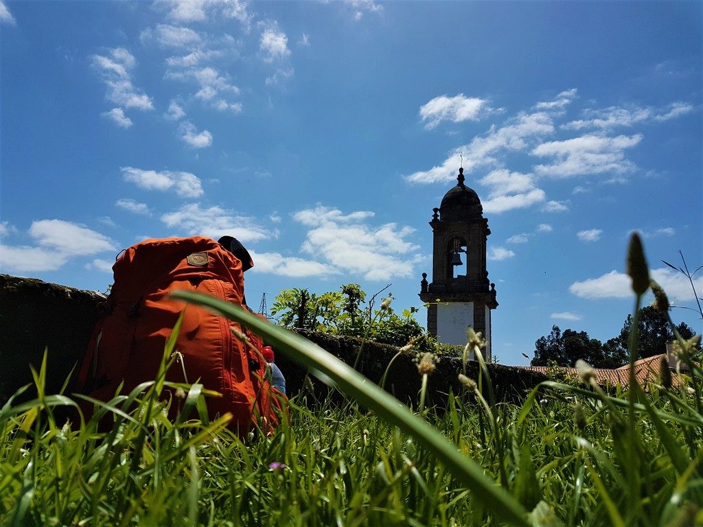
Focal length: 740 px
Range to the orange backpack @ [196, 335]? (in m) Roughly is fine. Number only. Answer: 1.97
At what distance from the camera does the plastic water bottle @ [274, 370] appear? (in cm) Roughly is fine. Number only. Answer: 219
